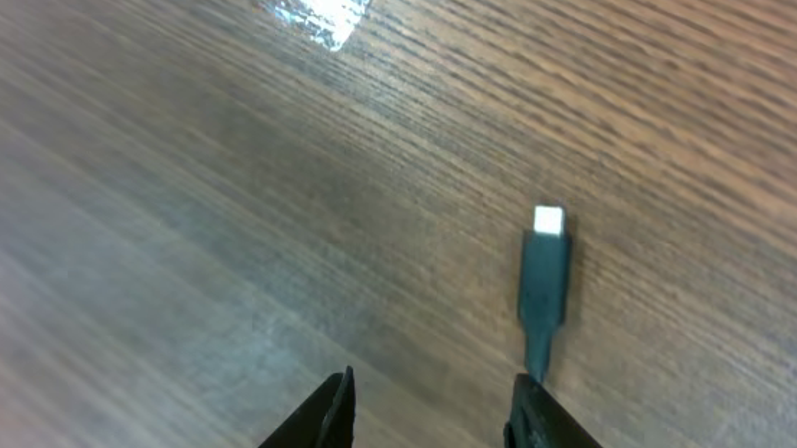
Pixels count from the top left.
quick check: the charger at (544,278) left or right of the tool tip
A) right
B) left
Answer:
A
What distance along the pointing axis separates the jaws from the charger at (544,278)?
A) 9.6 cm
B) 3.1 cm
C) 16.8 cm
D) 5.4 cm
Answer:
B
